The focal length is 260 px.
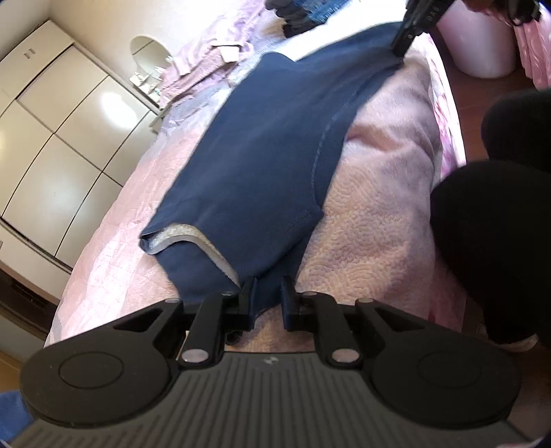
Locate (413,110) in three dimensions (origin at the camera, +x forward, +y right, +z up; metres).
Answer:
(0.183, 0.119, 0.098)

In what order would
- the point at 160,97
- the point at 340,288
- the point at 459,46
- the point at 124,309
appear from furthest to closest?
the point at 160,97, the point at 459,46, the point at 124,309, the point at 340,288

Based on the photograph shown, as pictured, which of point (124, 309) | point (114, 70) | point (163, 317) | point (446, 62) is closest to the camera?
point (163, 317)

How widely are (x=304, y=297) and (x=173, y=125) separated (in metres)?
1.25

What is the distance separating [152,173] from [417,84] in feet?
2.81

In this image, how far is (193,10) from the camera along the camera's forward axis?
4.040 feet

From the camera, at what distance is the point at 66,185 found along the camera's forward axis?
1.59 metres

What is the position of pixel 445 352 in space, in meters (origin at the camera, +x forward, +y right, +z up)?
(0.053, 0.047, -0.036)

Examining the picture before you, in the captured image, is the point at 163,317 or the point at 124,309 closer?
the point at 163,317

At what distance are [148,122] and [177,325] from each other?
262.6cm

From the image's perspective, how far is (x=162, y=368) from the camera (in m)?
0.05

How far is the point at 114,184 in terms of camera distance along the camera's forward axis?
1925 millimetres

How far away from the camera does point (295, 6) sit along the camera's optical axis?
0.56 m

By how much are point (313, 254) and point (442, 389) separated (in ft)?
0.38

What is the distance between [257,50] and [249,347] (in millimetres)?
1018

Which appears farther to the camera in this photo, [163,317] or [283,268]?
[283,268]

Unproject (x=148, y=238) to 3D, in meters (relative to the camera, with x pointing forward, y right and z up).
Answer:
(0.330, -0.180, -0.022)

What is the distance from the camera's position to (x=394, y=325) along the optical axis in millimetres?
78

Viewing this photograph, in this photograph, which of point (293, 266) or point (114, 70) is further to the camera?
point (114, 70)

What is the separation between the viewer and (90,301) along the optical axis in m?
0.55

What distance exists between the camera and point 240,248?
0.19 m

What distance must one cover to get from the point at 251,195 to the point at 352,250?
0.10m

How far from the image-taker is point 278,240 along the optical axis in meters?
0.17
